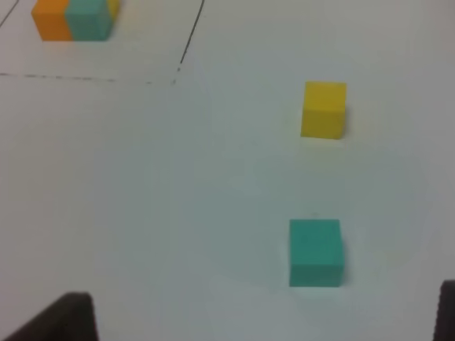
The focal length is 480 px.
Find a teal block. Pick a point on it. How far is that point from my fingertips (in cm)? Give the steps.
Where the fingertips would meet: at (255, 308), depth ≈ 12.0 cm
Teal block: at (317, 251), depth ≈ 35.5 cm
Ahead = object depth - fingertip depth = 35.5 - 12.0 = 23.5 cm
Right of the fingertips ≈ 5.0 cm
Down from the fingertips ≈ 1.6 cm
Total distance = √(ahead² + right² + down²) = √(23.5² + 5.0² + 1.6²) = 24.1 cm
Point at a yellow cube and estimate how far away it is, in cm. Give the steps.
Location: (324, 117)
Edges: (322, 137), (326, 82)
Size in pixels = √((326 - 322)² + (137 - 82)²) = 55 px
Real size ≈ 5.3 cm
Depth = focal length × real size / size in pixels = 480 × 5.3 / 55 = 46.3 cm
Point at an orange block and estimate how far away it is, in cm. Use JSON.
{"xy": [48, 13], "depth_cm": 53.6}
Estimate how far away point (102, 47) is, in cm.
55.0
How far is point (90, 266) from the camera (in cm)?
37.6
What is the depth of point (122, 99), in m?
0.497
